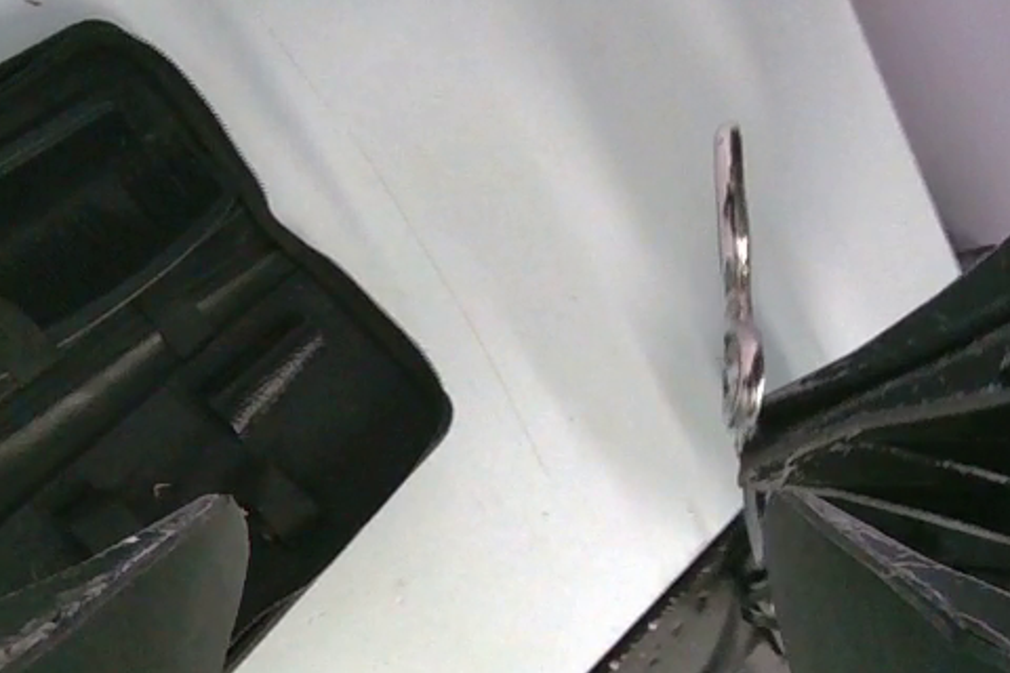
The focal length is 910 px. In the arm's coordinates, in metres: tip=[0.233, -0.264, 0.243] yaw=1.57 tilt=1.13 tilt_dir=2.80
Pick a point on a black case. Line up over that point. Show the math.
Black case: at (5, 341)
Going straight down, the gripper lands at: (149, 526)
Gap right in the picture ≈ -0.054 m
Gap up in the picture ≈ 0.063 m
Picture right, in the arm's axes = (cos(yaw), sin(yaw)) = (cos(1.57), sin(1.57)) = (0.001, 1.000)
Picture up, in the arm's axes = (-sin(yaw), cos(yaw)) = (-1.000, 0.001)
Move = gap right × picture right + gap up × picture up = -0.054 × (0.001, 1.000) + 0.063 × (-1.000, 0.001) = (-0.063, -0.054) m
Target = tip + move = (0.233, -0.264) + (-0.063, -0.054) = (0.170, -0.318) m
Distance to move = √((-0.063)² + (-0.054)²) = 0.083 m
Lined up already (within 0.02 m)? 0.083 ≥ 0.02, so no
